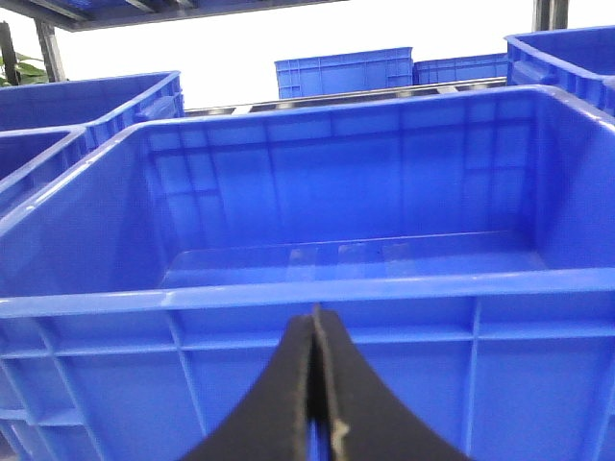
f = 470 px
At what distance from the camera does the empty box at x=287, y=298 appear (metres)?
0.203m
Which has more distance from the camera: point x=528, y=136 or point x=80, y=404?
point x=528, y=136
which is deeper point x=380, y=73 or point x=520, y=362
point x=380, y=73
